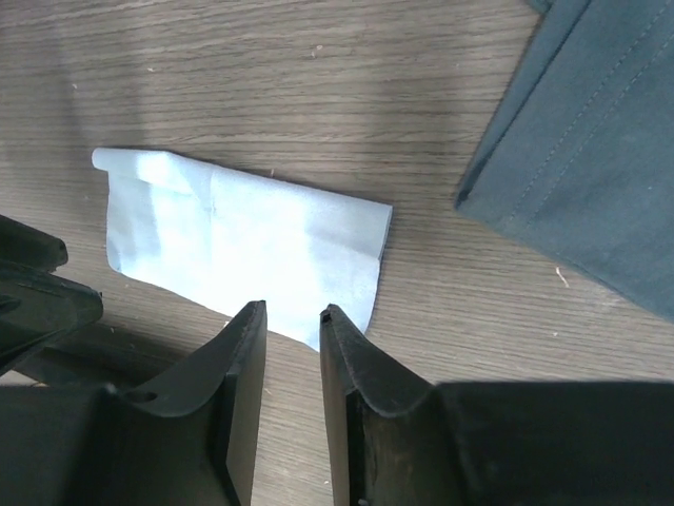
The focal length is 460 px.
Give the depth of pixel (398, 375) relative to the camera. [centimetres] A rough figure will do. Say it as you would aloud.
=> Nine centimetres.
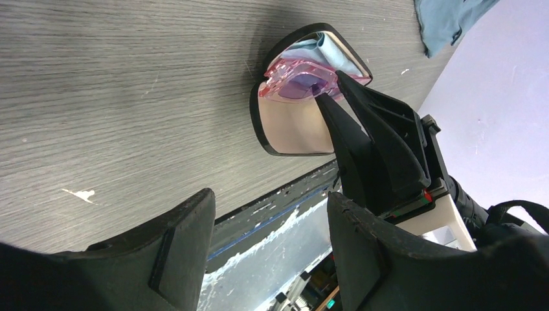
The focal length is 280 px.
Give the depth of pixel (22, 69) relative to the camera. [centimetres] A rough figure will do. Say it as you would aloud.
=> Twelve centimetres.
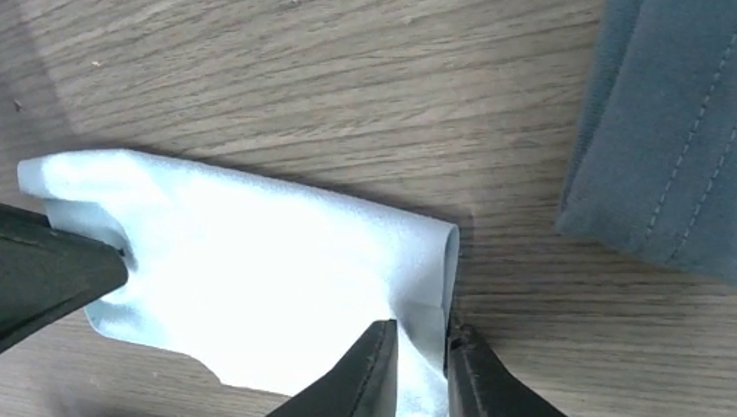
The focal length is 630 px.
Give the depth of pixel (534, 276) relative to the camera. [centimetres] A rough figure will do. Say it as you would aloud.
=> Thirteen centimetres.
